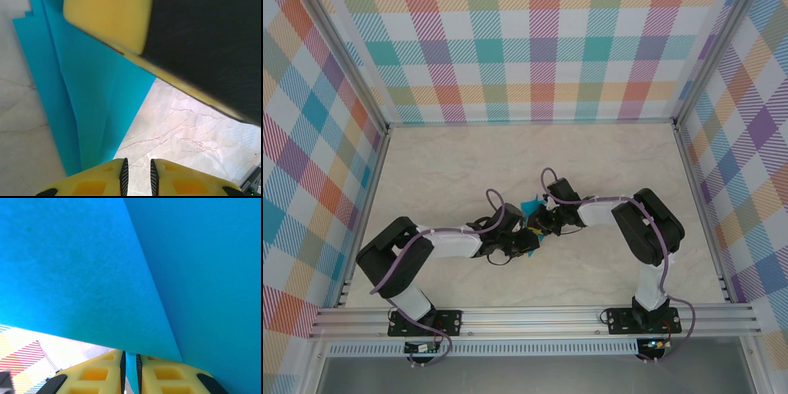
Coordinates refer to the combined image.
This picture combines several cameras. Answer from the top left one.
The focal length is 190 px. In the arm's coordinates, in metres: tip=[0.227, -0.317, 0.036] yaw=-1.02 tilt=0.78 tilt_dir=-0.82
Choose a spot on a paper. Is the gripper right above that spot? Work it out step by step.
Paper: at (83, 96)
Spot straight below the gripper: (117, 153)
Error right in the image ≈ -0.017 m
Error up in the image ≈ 0.037 m
Image right, in the arm's axes = (cos(yaw), sin(yaw)) = (cos(-1.02), sin(-1.02)) = (0.523, -0.852)
Image up, in the arm's axes = (-sin(yaw), cos(yaw)) = (0.852, 0.523)
Move = error right × image right + error up × image up = -0.017 × (0.523, -0.852) + 0.037 × (0.852, 0.523) = (0.023, 0.034) m
New position = tip + move = (0.227, -0.317) + (0.023, 0.034) = (0.250, -0.283) m
Distance to move = √(0.023² + 0.034²) = 0.041 m
Lined up (within 0.02 m)? 0.041 ≥ 0.02, so no
